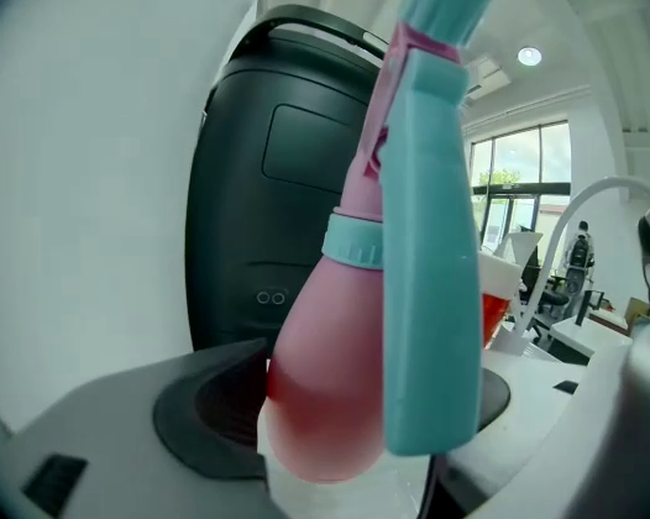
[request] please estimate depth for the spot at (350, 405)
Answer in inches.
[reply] 3.6in.
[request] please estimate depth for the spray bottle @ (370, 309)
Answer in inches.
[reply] 3.5in.
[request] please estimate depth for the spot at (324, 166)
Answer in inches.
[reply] 11.3in.
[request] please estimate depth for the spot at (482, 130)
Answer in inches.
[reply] 161.5in.
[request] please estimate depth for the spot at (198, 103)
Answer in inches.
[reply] 6.3in.
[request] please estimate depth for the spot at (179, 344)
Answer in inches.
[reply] 8.5in.
